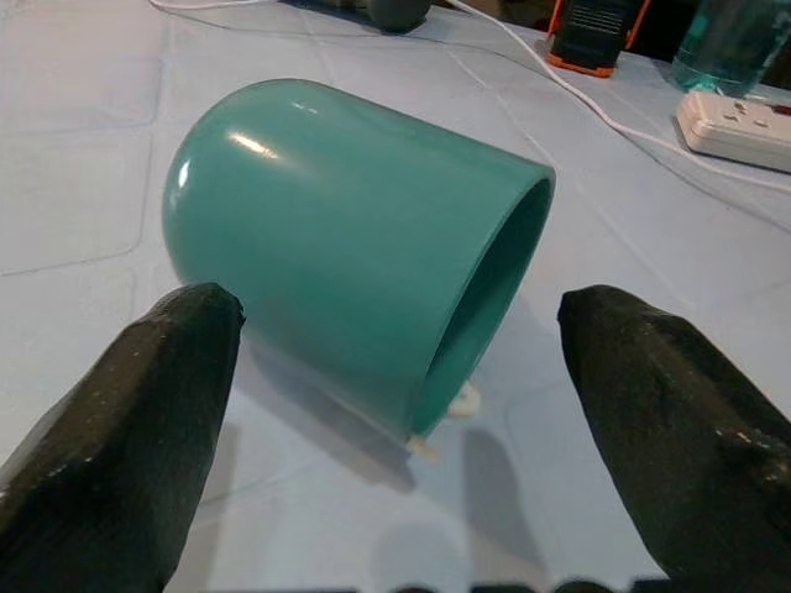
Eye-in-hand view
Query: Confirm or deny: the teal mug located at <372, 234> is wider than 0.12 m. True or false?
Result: false
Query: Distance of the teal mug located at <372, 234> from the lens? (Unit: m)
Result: roughly 0.104 m
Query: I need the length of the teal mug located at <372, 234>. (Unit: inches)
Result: roughly 4.2 in
